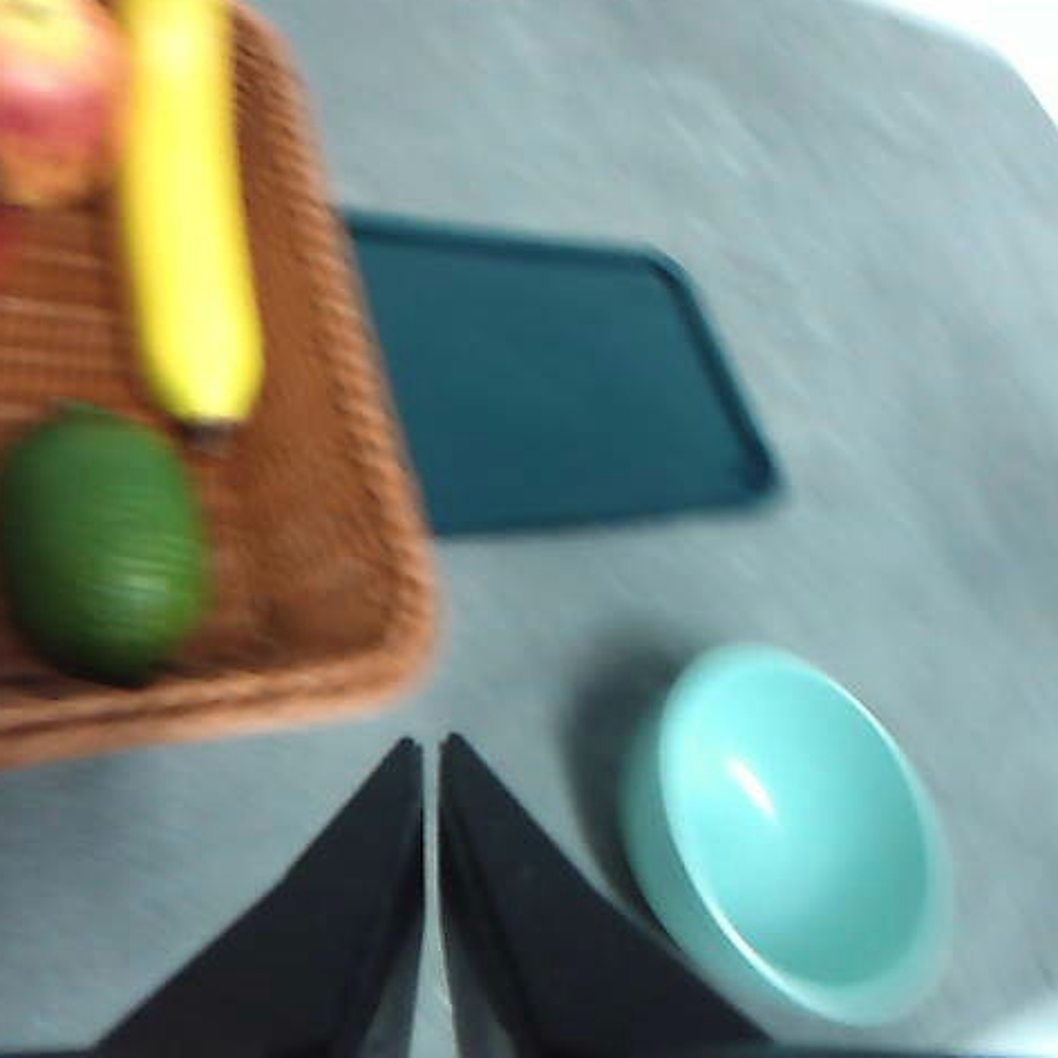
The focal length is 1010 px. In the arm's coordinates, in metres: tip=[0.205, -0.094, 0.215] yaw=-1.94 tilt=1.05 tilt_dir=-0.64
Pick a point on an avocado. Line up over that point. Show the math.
Avocado: pixel (104, 542)
Where the gripper would land: (116, 1042)
Error right in the picture: about -0.036 m
Error up in the picture: about 0.107 m
Picture right, in the arm's axes = (cos(yaw), sin(yaw)) = (cos(-1.94), sin(-1.94)) = (-0.361, -0.933)
Picture up, in the arm's axes = (-sin(yaw), cos(yaw)) = (0.933, -0.361)
Move = error right * picture right + error up * picture up = -0.036 * (-0.361, -0.933) + 0.107 * (0.933, -0.361) = (0.113, -0.005) m
New position = tip + move = (0.205, -0.094) + (0.113, -0.005) = (0.318, -0.099) m
Distance to move = sqrt(0.113^2 + (-0.005)^2) = 0.113 m
Lined up before the move (within 0.02 m)? 0.113 >= 0.02, so no
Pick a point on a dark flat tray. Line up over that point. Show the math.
Dark flat tray: pixel (537, 379)
Where the gripper would land: (116, 1042)
Error right in the picture: about 0.139 m
Error up in the picture: about 0.286 m
Picture right, in the arm's axes = (cos(yaw), sin(yaw)) = (cos(-1.94), sin(-1.94)) = (-0.361, -0.933)
Picture up, in the arm's axes = (-sin(yaw), cos(yaw)) = (0.933, -0.361)
Move = error right * picture right + error up * picture up = 0.139 * (-0.361, -0.933) + 0.286 * (0.933, -0.361) = (0.217, -0.233) m
New position = tip + move = (0.205, -0.094) + (0.217, -0.233) = (0.422, -0.327) m
Distance to move = sqrt(0.217^2 + (-0.233)^2) = 0.318 m
Lined up before the move (within 0.02 m)? 0.318 >= 0.02, so no
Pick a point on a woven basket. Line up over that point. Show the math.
Woven basket: pixel (347, 654)
Where the gripper would land: (116, 1042)
Error right in the picture: about 0.037 m
Error up in the picture: about 0.095 m
Picture right, in the arm's axes = (cos(yaw), sin(yaw)) = (cos(-1.94), sin(-1.94)) = (-0.361, -0.933)
Picture up, in the arm's axes = (-sin(yaw), cos(yaw)) = (0.933, -0.361)
Move = error right * picture right + error up * picture up = 0.037 * (-0.361, -0.933) + 0.095 * (0.933, -0.361) = (0.075, -0.069) m
New position = tip + move = (0.205, -0.094) + (0.075, -0.069) = (0.280, -0.163) m
Distance to move = sqrt(0.075^2 + (-0.069)^2) = 0.102 m
Lined up before the move (within 0.02 m)? 0.102 >= 0.02, so no
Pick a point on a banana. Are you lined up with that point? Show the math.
Banana: pixel (191, 206)
Where the gripper would land: (116, 1042)
Error right in the picture: about -0.033 m (measured parallel to the ground, though from here the point appears right of the landing spot)
Error up in the picture: about 0.248 m
Picture right, in the arm's axes = (cos(yaw), sin(yaw)) = (cos(-1.94), sin(-1.94)) = (-0.361, -0.933)
Picture up, in the arm's axes = (-sin(yaw), cos(yaw)) = (0.933, -0.361)
Move = error right * picture right + error up * picture up = -0.033 * (-0.361, -0.933) + 0.248 * (0.933, -0.361) = (0.243, -0.059) m
New position = tip + move = (0.205, -0.094) + (0.243, -0.059) = (0.448, -0.153) m
Distance to move = sqrt(0.243^2 + (-0.059)^2) = 0.250 m
Lined up (within 0.02 m)? 0.250 >= 0.02, so no
